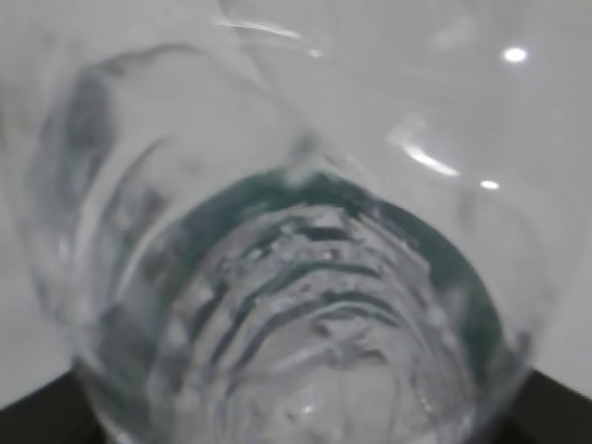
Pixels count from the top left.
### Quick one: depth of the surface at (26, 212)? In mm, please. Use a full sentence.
The surface at (26, 212) appears at a camera distance of 254 mm.

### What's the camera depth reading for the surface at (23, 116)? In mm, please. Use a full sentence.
The surface at (23, 116) lies at roughly 265 mm from the camera.

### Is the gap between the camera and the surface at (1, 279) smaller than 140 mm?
no

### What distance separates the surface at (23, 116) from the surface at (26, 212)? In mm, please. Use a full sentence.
The segment joining the surface at (23, 116) and the surface at (26, 212) has a length of 57 mm.

